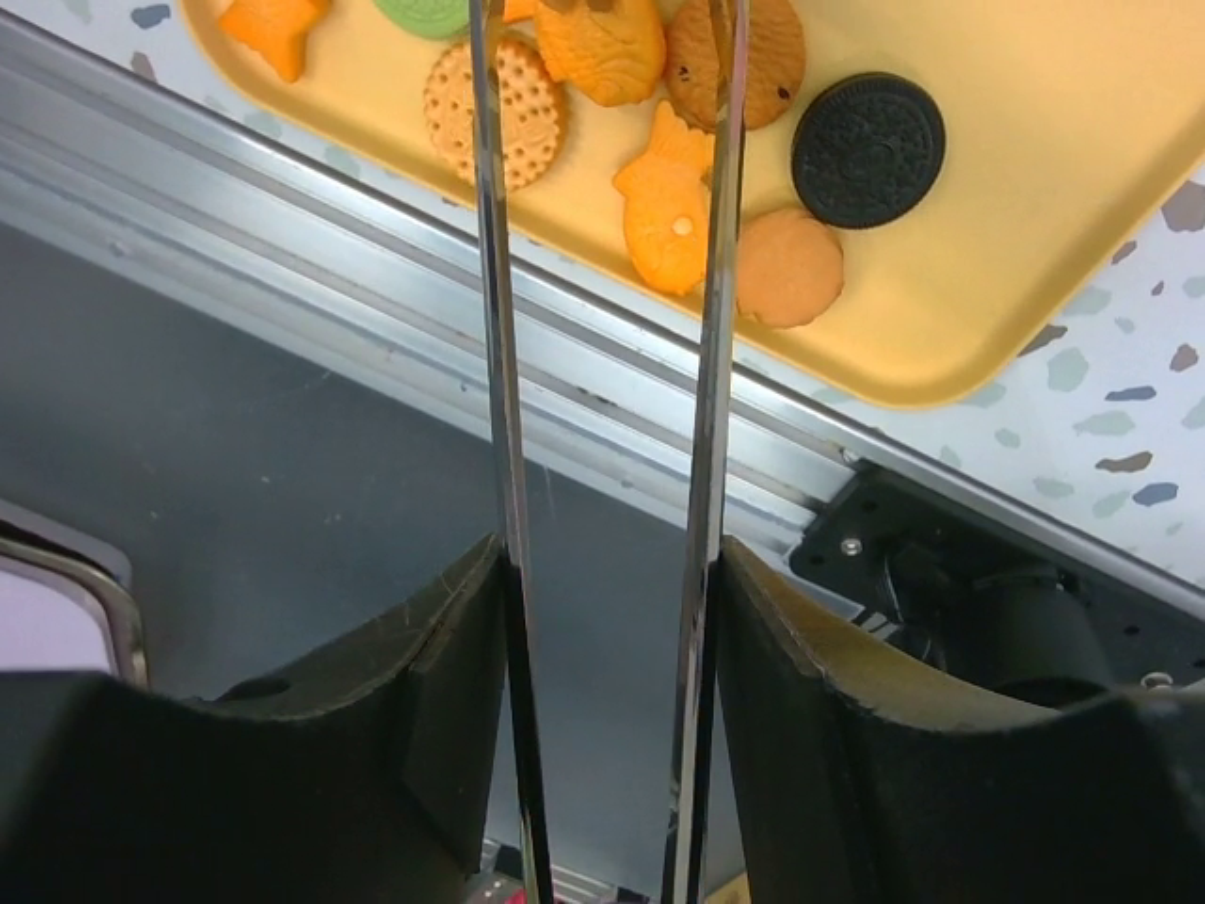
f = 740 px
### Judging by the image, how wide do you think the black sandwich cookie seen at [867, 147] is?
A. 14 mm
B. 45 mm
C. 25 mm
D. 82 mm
B

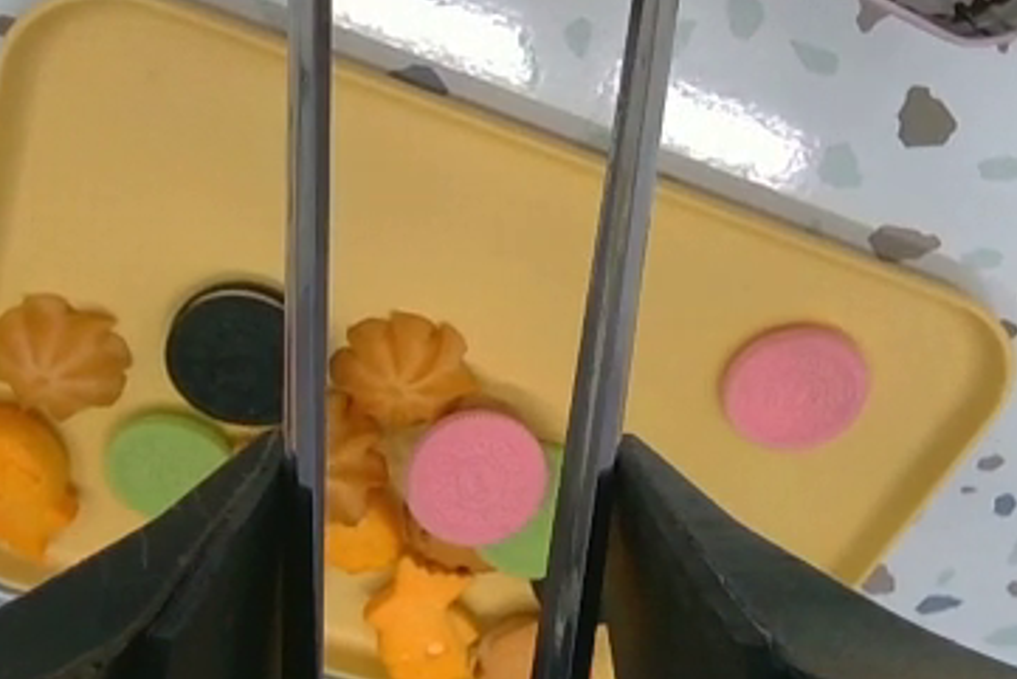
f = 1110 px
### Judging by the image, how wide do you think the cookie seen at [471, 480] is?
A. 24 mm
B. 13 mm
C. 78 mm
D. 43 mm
D

